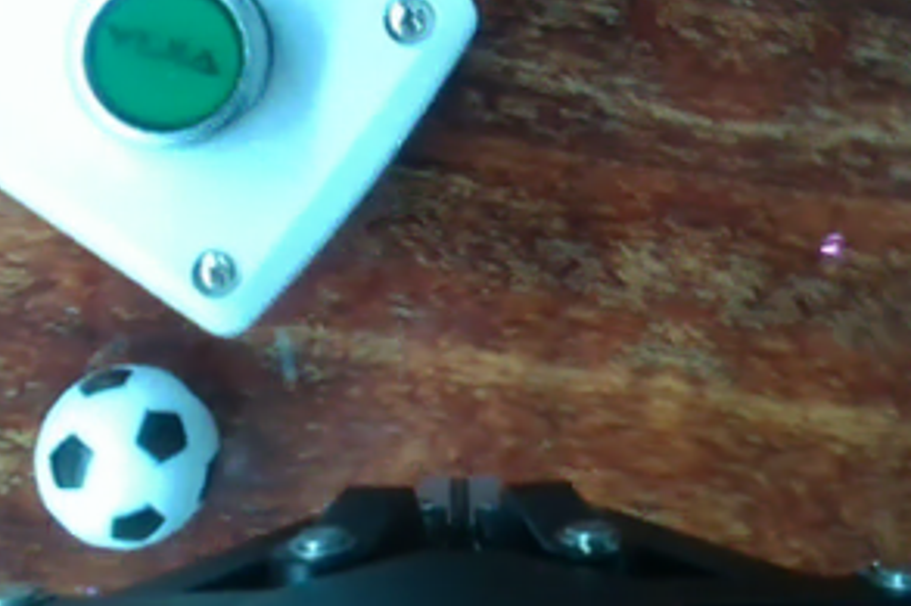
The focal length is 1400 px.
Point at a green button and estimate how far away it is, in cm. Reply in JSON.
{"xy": [166, 38], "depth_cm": 21.0}
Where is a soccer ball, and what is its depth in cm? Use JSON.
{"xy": [132, 427], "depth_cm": 27.2}
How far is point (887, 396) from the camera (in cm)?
31.0
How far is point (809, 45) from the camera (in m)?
0.300
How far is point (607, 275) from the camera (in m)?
0.305
